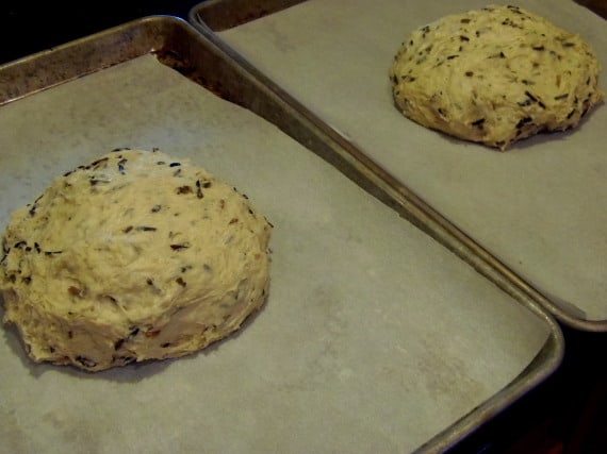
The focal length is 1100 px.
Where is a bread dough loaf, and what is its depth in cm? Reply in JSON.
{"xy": [494, 76], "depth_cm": 97.0}
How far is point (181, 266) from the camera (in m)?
0.806
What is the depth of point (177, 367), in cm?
80.9
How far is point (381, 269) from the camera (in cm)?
86.3
